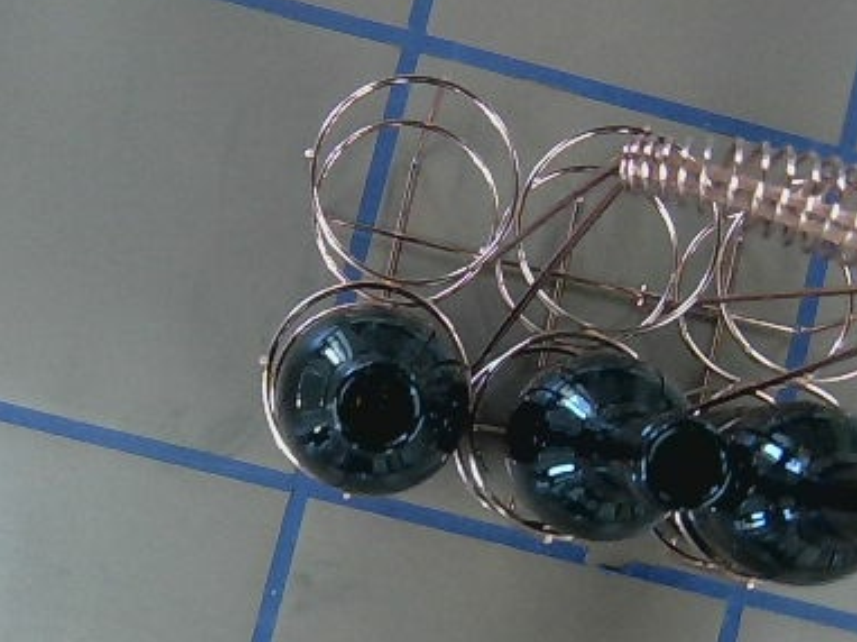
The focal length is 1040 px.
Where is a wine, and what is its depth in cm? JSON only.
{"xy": [373, 387], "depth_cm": 28.2}
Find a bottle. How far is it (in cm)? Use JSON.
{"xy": [822, 499], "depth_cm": 34.4}
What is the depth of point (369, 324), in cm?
36.7
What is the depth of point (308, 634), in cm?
53.9
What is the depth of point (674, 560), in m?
0.544
